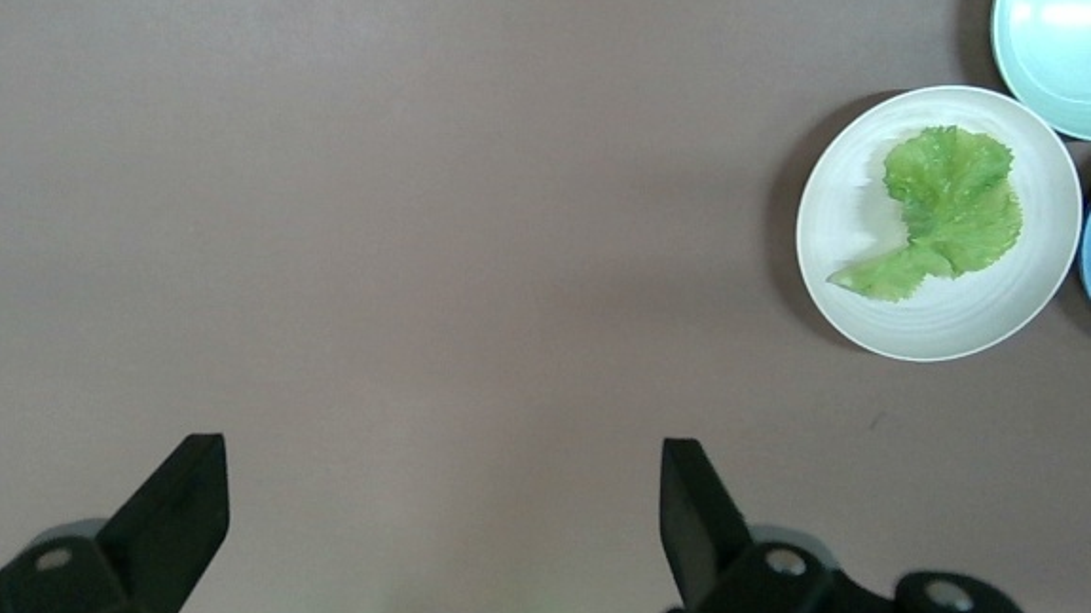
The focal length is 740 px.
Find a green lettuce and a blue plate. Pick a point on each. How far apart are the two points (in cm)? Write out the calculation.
Green lettuce: pixel (945, 175), depth ≈ 59.0 cm
Blue plate: pixel (1042, 2), depth ≈ 57.1 cm
Gap across the image ≈ 15.0 cm
Depth gap = 59.0 − 57.1 = 1.9 cm
Distance = √(gap across the image² + depth gap²) = √(15.0² + 1.9²) = 15.1 cm
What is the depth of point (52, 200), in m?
0.631
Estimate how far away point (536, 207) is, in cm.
62.0
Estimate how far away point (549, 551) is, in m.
0.675
